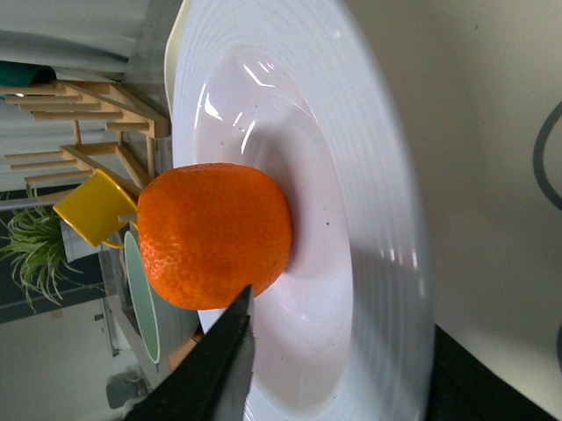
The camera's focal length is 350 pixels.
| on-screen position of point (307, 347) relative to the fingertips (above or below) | Below. |
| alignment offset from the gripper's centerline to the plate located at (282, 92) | 1 cm to the left; 4 cm up. |
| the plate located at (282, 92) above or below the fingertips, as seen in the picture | Above. |
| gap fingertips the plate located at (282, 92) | 9 cm. |
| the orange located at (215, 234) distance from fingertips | 5 cm. |
